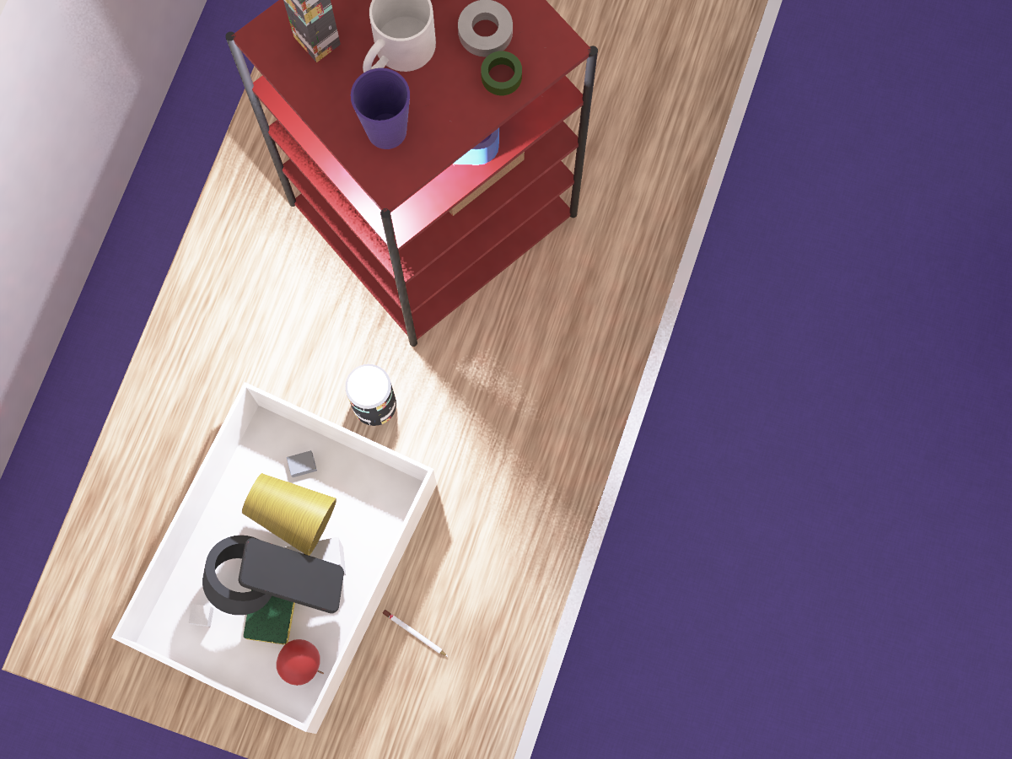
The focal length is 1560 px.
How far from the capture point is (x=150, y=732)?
2841 millimetres

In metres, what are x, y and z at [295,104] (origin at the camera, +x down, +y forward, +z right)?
(-0.328, 1.859, -0.251)

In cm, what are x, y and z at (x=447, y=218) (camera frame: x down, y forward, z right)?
(-21.9, 212.0, -8.0)

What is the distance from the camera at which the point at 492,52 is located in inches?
73.47

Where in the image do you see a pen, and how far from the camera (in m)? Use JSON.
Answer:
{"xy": [413, 632], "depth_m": 2.263}

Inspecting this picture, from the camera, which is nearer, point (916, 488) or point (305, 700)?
point (305, 700)

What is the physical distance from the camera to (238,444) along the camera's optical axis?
233.5 centimetres

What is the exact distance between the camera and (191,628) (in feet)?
7.444

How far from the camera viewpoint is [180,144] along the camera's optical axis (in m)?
3.120

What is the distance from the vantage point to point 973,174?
3105mm

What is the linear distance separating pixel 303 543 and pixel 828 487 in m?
1.181

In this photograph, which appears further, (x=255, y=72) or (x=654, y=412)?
(x=654, y=412)

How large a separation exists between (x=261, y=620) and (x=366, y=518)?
212mm

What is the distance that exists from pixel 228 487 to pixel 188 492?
0.126 metres

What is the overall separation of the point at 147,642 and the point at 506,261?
779 mm

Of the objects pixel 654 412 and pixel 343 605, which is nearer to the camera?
pixel 343 605

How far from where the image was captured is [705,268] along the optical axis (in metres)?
3.057

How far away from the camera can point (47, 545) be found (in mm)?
2924
